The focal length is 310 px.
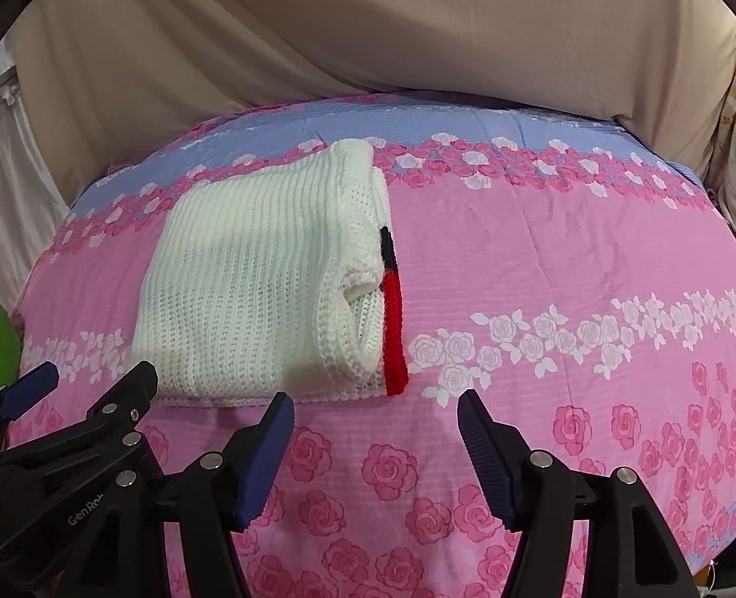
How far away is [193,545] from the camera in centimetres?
4.2

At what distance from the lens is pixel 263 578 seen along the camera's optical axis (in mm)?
141

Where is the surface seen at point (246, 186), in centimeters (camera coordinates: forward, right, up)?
(26.2, -11.1, 10.5)

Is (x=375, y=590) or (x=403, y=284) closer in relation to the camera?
(x=375, y=590)

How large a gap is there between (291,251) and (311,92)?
52.5 cm

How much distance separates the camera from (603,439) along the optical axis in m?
0.17

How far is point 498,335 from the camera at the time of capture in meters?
0.23

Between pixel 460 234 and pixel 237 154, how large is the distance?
370 millimetres

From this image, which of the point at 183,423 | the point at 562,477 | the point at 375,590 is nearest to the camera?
the point at 562,477

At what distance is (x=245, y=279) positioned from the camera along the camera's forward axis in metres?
0.21

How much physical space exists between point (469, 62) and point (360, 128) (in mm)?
229

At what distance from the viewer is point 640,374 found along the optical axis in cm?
19.5

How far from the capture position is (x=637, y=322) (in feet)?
0.73

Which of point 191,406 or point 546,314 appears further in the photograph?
point 546,314

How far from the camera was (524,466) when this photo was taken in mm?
68

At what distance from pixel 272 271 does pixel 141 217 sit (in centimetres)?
34.8

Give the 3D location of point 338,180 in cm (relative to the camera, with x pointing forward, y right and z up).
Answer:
(23.2, -2.3, 9.2)

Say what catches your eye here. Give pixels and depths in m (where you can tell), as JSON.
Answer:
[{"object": "garment", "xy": [258, 293], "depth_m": 0.200}, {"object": "blue band", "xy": [426, 126]}]
